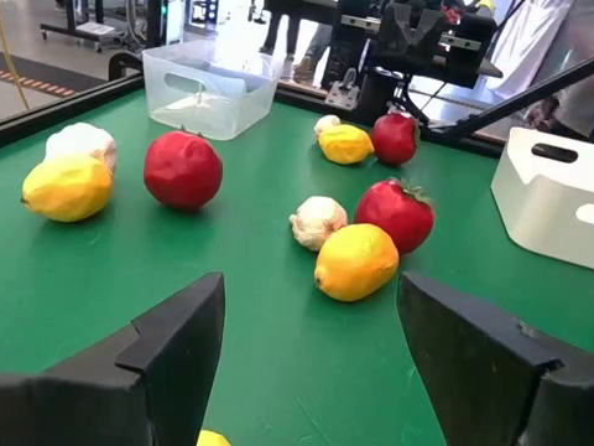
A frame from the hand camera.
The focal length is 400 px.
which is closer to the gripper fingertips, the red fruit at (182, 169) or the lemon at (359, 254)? The lemon.
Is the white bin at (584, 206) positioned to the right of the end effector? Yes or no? Yes.
